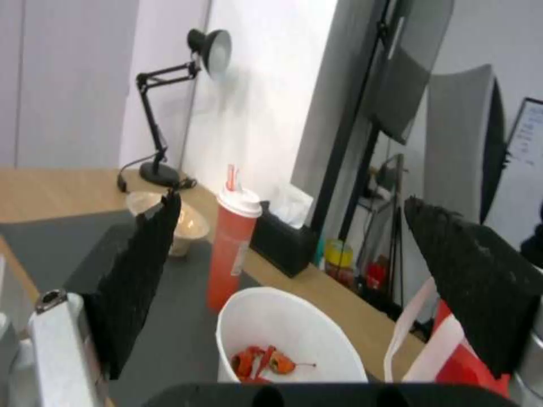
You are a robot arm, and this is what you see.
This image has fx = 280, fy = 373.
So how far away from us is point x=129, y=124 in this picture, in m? 1.361 m
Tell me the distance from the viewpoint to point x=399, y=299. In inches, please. 110.1 in
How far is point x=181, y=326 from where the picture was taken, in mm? 500 mm
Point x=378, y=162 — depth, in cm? 267.8 cm
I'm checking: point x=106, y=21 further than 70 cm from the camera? yes
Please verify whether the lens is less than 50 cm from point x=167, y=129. no
